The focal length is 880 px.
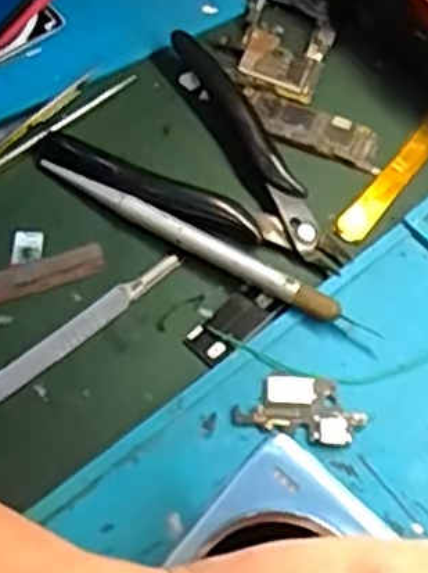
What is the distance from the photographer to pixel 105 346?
311 mm

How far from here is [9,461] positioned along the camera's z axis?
0.290 meters

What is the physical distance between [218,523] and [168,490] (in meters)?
0.034

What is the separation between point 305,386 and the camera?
0.303 metres

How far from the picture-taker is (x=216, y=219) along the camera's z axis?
0.332 meters

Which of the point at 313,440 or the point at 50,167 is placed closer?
the point at 313,440

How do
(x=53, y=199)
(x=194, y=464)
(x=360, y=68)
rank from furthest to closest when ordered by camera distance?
(x=360, y=68), (x=53, y=199), (x=194, y=464)

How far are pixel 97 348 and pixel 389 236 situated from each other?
117mm

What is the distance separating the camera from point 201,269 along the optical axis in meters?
0.327

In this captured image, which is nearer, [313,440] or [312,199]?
[313,440]

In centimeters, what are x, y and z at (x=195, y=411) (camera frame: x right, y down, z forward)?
(-0.6, 4.1, 29.9)

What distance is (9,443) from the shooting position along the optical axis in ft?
0.964

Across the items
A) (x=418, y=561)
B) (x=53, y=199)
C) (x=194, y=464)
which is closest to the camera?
(x=418, y=561)

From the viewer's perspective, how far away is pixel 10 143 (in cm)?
34.8

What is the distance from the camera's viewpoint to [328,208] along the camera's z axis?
33.9 cm

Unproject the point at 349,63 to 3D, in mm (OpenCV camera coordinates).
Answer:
(59, -97, 379)

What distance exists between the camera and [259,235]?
0.330 m

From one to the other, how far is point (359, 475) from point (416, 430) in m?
0.025

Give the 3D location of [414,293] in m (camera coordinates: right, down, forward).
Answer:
(0.073, 0.002, 0.322)

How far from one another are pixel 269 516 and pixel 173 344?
7.8cm

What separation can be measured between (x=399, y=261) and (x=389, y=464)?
76 mm

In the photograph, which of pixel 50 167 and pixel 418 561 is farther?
pixel 50 167

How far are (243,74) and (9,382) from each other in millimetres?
159
